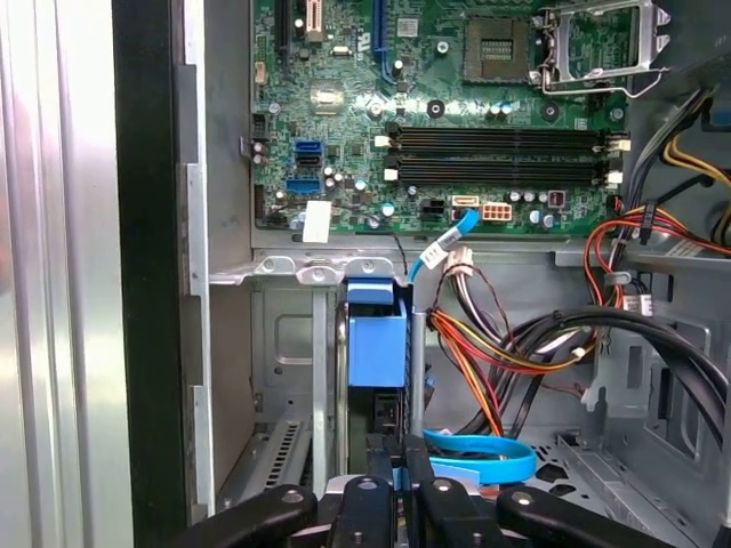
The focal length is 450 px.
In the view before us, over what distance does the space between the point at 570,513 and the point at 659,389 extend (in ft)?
0.89

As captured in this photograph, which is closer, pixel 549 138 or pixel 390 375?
pixel 390 375

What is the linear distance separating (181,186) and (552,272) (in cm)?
25.5

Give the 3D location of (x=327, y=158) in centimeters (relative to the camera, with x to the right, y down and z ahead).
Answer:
(-2.5, -8.0, 29.7)

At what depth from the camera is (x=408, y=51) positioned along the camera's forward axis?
0.954ft

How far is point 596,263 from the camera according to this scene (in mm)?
300

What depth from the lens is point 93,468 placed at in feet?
1.11

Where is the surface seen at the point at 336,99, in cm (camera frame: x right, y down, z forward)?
(-1.9, -11.7, 29.3)

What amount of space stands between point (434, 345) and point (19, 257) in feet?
1.00

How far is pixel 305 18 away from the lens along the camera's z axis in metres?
0.28

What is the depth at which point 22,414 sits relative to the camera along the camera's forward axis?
33.2 cm

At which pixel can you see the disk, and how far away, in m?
[377,341], 0.166 m

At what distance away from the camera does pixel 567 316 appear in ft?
0.86

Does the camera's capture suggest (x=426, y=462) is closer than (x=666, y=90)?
Yes

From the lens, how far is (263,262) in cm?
16.3

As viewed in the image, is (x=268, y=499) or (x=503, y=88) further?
(x=503, y=88)

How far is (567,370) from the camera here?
0.33 m

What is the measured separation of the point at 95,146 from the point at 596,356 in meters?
0.36
